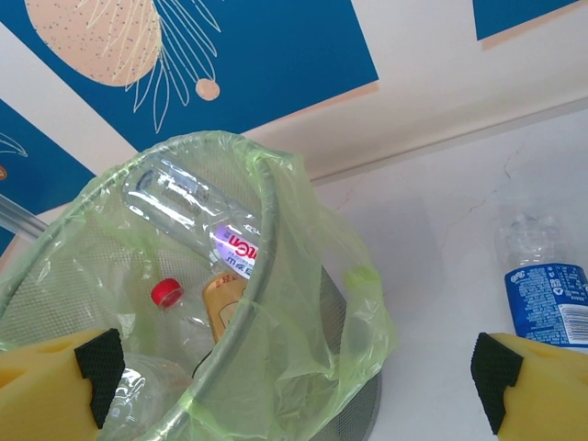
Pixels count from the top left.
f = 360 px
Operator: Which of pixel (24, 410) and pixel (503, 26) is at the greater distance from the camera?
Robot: pixel (503, 26)
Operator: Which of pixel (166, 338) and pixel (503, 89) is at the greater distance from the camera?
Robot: pixel (503, 89)
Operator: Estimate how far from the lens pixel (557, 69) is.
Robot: about 0.458 meters
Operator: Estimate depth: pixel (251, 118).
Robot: about 0.557 meters
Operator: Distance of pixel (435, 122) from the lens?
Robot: about 0.535 meters
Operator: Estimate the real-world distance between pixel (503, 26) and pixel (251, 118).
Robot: about 0.349 meters
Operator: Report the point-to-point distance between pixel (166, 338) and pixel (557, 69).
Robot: about 0.576 meters
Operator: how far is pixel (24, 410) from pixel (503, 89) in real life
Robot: about 0.579 meters
